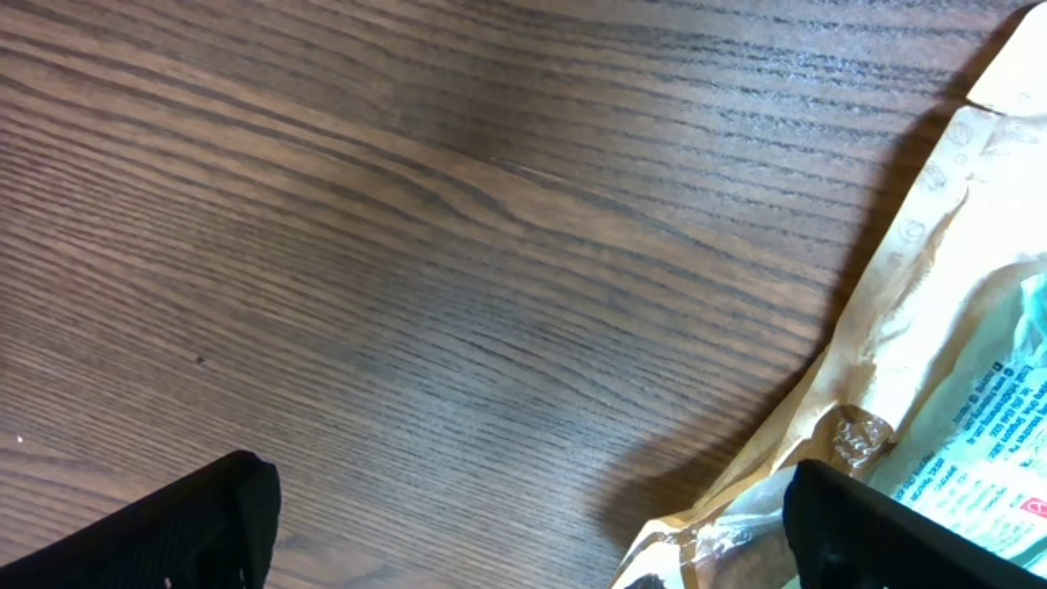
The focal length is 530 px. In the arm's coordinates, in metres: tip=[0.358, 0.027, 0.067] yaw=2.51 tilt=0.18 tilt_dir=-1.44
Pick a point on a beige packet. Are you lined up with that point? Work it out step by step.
Beige packet: at (966, 239)
Where the gripper would land: (553, 330)
Offset right in the image ≈ 0.101 m
Offset up in the image ≈ 0.037 m
Image right, in the arm's axes = (cos(yaw), sin(yaw)) = (cos(2.51), sin(2.51)) = (-0.807, 0.590)
Image up, in the arm's axes = (-sin(yaw), cos(yaw)) = (-0.590, -0.807)
Move = offset right × image right + offset up × image up = 0.101 × (-0.807, 0.590) + 0.037 × (-0.590, -0.807) = (-0.103, 0.030) m
New position = tip + move = (0.358, 0.027) + (-0.103, 0.030) = (0.255, 0.057) m
Distance to move = √((-0.103)² + 0.030²) = 0.107 m
Lined up (within 0.02 m)? 0.107 ≥ 0.02, so no
